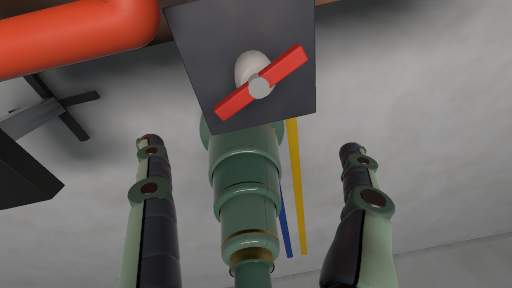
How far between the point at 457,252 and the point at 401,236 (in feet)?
2.899

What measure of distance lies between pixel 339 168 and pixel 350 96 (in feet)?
1.955

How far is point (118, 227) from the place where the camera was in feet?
5.389

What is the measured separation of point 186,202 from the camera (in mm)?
1548

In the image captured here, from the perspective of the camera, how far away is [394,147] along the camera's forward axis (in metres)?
1.430

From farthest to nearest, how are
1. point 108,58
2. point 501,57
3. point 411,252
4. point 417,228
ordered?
point 411,252
point 417,228
point 501,57
point 108,58

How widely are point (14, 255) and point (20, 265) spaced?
19.3 cm

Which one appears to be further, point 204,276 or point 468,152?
point 204,276

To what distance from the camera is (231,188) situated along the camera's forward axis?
1.959ft

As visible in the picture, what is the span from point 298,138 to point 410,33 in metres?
0.800

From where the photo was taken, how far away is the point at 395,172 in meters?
1.592

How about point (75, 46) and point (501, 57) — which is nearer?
point (75, 46)

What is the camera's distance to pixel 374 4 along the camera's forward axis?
898mm

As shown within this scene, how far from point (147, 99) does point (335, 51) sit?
1.040 metres

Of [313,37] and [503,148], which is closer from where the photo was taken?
[313,37]

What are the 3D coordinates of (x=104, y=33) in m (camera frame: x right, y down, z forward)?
(-0.116, -0.085, 0.146)

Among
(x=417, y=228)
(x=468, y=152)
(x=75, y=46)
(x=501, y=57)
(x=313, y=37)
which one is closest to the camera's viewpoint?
(x=75, y=46)

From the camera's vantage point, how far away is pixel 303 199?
65.93 inches

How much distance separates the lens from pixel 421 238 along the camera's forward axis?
233.1cm

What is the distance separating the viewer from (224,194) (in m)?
0.598

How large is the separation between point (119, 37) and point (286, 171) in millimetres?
1385

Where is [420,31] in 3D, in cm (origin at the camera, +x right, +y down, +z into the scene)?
(84.9, -58.1, 98.6)

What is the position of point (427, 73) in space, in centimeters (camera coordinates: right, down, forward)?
(100.6, -41.4, 112.1)
